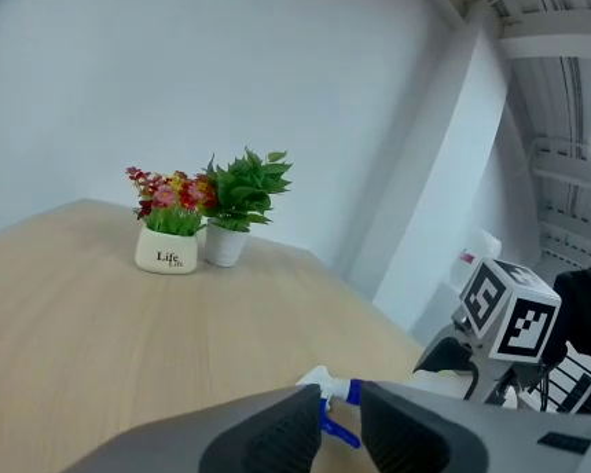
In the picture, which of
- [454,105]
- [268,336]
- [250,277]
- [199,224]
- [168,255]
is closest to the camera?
[268,336]

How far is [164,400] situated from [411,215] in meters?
1.18

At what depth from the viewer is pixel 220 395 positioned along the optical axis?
18.5cm

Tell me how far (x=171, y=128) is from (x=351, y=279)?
1.23 m

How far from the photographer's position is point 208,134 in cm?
87.1

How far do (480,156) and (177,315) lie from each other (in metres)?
1.79

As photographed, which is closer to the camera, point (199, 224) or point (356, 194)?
point (199, 224)

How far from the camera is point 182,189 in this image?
384 millimetres

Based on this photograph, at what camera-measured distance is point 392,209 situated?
1132mm

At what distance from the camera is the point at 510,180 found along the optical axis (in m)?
1.81

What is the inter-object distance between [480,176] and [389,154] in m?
0.74

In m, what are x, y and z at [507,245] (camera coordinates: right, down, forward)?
(3.303, -0.038, 2.265)

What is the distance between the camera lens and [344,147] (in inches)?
42.22

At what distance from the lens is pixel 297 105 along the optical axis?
3.114 ft

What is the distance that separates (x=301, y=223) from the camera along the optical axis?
1.11 m

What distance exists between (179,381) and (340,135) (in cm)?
115.4

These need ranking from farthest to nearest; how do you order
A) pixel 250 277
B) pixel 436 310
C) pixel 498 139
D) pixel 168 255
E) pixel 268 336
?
pixel 498 139 > pixel 436 310 > pixel 250 277 > pixel 168 255 > pixel 268 336

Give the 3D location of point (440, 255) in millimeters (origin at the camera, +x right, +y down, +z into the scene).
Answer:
(974, 92, 1191)

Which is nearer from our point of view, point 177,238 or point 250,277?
point 177,238

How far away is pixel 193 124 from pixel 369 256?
3.642 ft

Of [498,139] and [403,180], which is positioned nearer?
[403,180]

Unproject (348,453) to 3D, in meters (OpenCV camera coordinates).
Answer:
(0.044, 0.224, 0.139)

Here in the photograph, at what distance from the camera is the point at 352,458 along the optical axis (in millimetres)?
133
